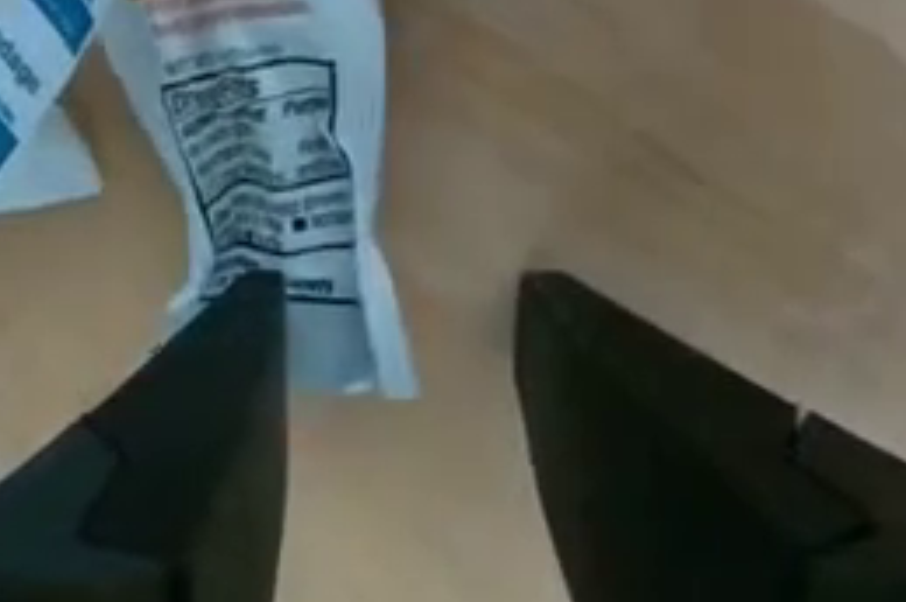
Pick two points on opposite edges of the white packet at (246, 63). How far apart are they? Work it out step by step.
Real size: about 2.5 cm
Opposite edges: (124, 85), (382, 39)
Size in the image = sqrt((382 - 124)^2 + (85 - 39)^2) = 262 px
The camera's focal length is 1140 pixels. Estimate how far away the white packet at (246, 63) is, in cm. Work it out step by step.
Distance = focal length * real size / size in the image = 1140 * 2.5 / 262 = 10.9 cm
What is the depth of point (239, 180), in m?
0.108
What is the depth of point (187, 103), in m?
0.108
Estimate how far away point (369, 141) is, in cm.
10.6
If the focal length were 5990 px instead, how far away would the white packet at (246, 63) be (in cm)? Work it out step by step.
Distance = focal length * real size / size in the image = 5990 * 2.5 / 262 = 57.2 cm
